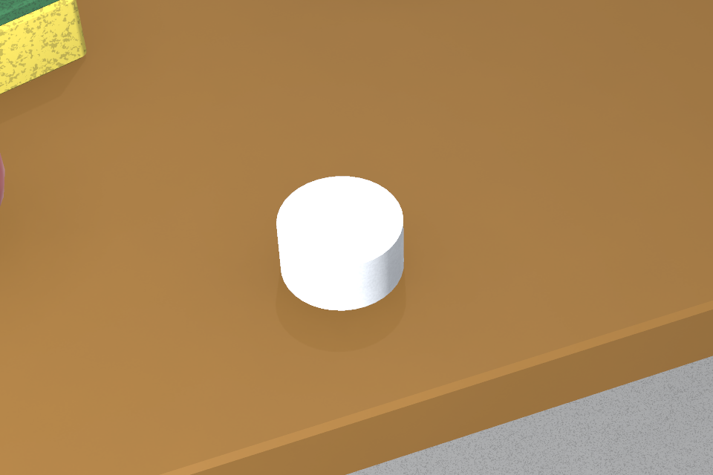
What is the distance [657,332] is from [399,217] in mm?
92

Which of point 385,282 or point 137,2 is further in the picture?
point 137,2

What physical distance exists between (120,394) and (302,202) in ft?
0.286

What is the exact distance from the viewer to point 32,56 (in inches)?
22.68

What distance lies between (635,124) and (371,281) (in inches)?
5.09

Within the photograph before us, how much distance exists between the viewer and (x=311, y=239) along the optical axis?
494mm

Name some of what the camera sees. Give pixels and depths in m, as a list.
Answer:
- cap (341, 243): 0.492 m

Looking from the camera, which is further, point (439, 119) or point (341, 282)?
point (439, 119)

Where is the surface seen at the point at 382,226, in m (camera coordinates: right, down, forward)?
(0.008, -0.004, 0.496)

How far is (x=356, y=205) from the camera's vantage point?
0.504 metres

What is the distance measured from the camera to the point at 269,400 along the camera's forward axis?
47.6cm

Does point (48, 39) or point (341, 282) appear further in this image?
point (48, 39)

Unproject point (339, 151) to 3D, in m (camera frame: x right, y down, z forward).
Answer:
(-0.006, -0.031, 0.553)

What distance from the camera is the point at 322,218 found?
500 mm

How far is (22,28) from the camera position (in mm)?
566

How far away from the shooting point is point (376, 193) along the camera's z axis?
0.507 m

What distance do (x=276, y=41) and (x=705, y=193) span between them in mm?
177

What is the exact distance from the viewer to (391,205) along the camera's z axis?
0.503 meters
